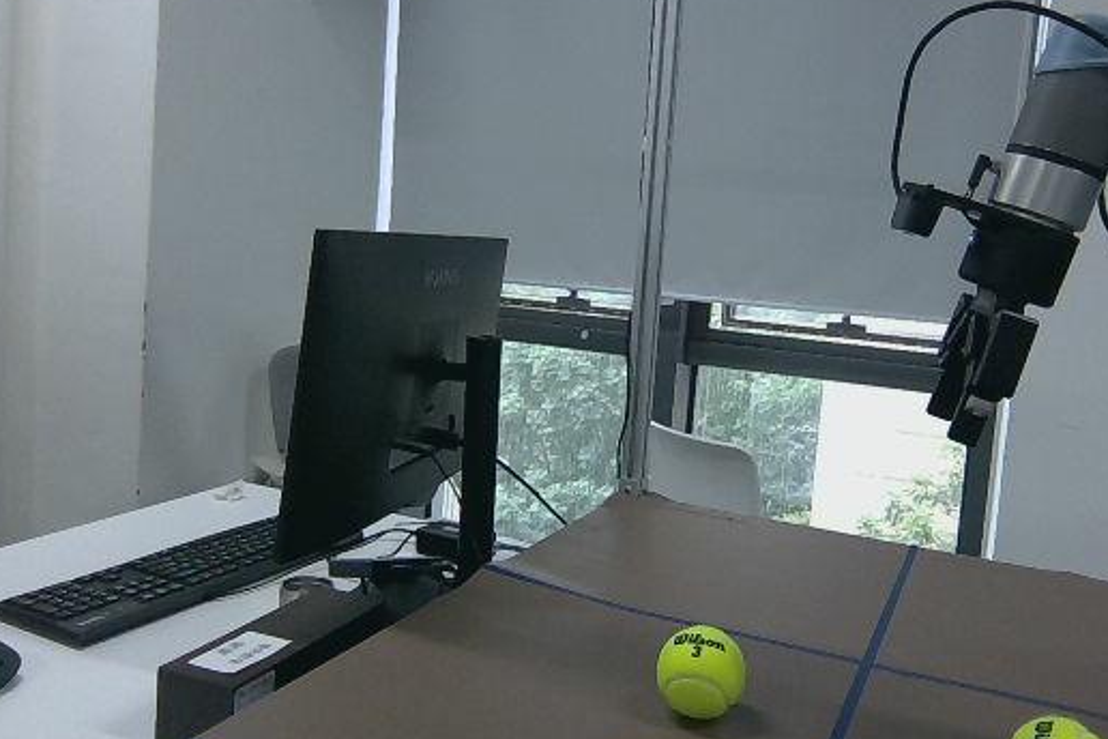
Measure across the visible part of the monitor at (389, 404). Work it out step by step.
Physical size: about 31.3 cm
Edges: (374, 521), (411, 235)
Size in the image = sqrt((411 - 374)^2 + (521 - 235)^2) = 288 px
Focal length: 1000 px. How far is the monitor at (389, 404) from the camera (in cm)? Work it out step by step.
Depth = focal length * physical size / size in the image = 1000 * 31.3 / 288 = 108.7 cm
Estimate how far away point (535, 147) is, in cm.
271.4
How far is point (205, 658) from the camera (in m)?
0.871
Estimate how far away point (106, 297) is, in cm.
219.4
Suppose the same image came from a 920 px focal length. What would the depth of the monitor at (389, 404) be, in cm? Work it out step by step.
Depth = focal length * physical size / size in the image = 920 * 31.3 / 288 = 100.0 cm
